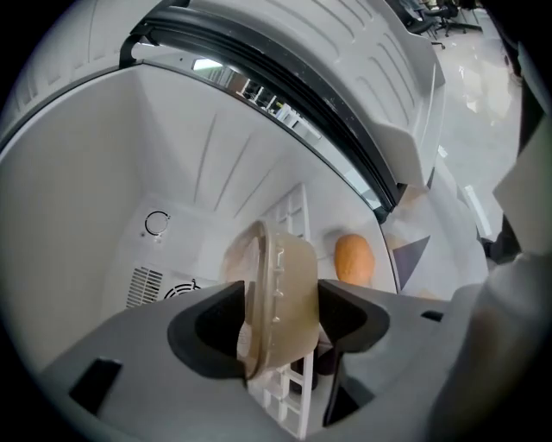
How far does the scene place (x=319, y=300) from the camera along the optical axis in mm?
97

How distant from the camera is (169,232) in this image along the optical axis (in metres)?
0.19

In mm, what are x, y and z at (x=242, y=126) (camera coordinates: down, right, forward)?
(-92, -35, 112)

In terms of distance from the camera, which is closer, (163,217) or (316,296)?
(316,296)

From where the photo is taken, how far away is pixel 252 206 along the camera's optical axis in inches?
8.54

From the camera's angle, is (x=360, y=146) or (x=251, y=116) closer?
(x=251, y=116)

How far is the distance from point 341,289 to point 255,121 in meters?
0.16

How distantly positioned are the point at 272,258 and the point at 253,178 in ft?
0.37

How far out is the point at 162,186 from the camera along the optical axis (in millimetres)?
175

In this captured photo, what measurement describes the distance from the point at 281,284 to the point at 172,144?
0.19 m

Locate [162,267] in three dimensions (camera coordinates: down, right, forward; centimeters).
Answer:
(7.8, -18.4, 16.1)

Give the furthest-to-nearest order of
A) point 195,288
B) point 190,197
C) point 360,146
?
1. point 190,197
2. point 195,288
3. point 360,146

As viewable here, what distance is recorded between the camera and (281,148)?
0.13 metres

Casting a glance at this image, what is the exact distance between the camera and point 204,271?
0.20 metres

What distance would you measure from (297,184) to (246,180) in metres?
0.07

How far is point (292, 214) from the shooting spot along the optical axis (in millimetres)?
164

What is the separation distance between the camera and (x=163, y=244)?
17.4cm

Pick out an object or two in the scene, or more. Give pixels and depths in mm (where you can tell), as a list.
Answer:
- translucent beige lidded container [280, 302]: 86 mm
- white wire shelf [289, 394]
